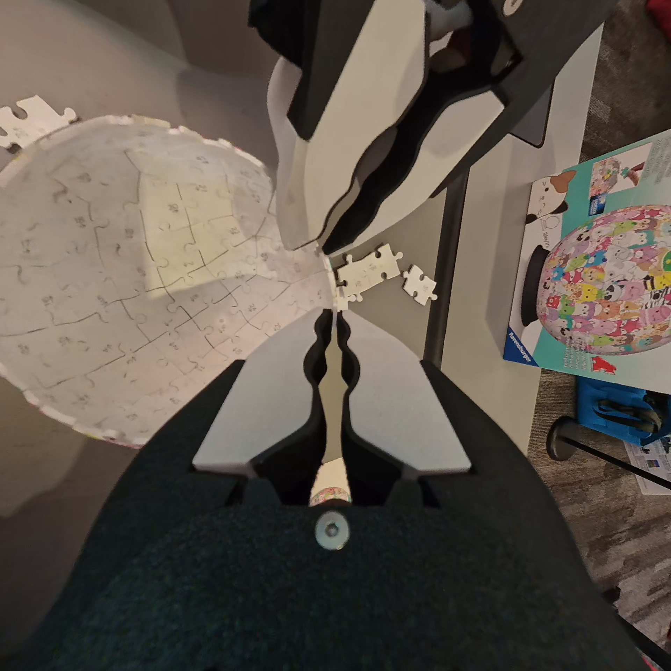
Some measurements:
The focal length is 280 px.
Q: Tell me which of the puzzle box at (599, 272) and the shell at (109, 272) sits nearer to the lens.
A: shell
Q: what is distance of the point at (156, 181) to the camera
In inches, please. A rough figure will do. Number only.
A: 5
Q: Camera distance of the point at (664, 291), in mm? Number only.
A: 202
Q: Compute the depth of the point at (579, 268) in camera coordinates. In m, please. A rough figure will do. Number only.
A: 0.25
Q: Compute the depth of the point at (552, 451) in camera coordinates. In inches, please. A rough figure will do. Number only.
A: 57
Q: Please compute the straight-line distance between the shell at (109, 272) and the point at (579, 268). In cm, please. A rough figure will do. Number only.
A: 35
